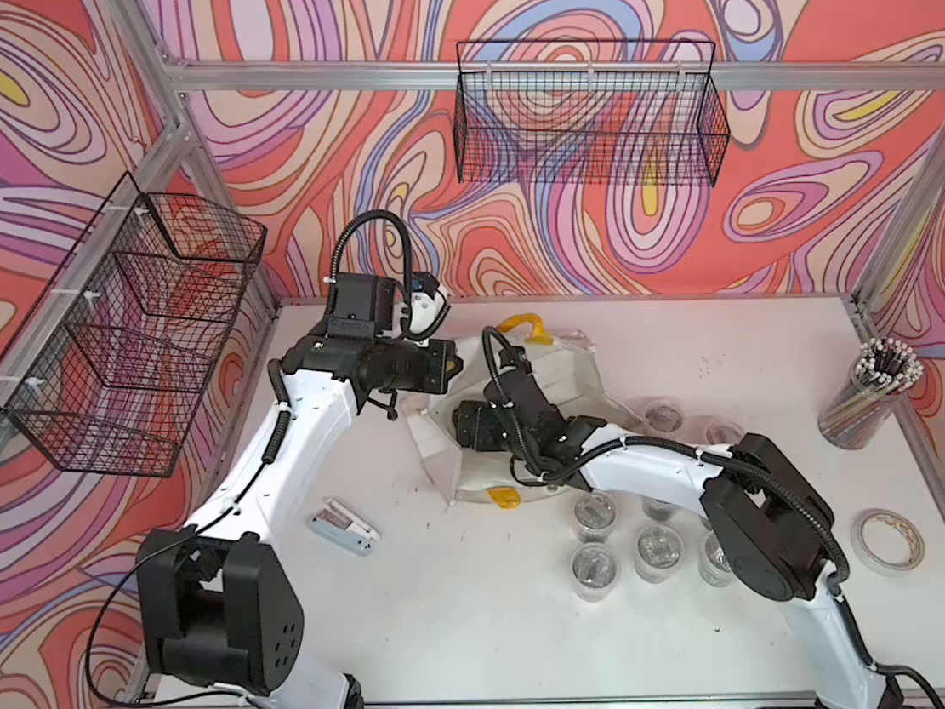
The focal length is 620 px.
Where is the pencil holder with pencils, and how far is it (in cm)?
(883, 367), 92.4 cm
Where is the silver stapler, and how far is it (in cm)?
(338, 526), 90.5 cm
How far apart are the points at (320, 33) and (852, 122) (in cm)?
81.8
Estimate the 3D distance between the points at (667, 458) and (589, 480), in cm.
10.8
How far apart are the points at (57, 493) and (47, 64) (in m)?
0.490
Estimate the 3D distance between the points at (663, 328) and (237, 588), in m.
0.948
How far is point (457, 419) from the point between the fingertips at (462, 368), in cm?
7.1
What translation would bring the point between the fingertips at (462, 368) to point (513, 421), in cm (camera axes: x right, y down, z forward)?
7.4, 6.1, -11.3
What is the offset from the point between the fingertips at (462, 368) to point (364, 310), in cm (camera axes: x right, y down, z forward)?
-7.6, -6.4, -19.9
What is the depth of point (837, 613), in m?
0.588
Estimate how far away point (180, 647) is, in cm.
44.9
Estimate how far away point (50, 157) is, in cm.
71.3
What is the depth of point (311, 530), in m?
0.911
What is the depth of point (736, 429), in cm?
96.9
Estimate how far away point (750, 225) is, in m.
1.140
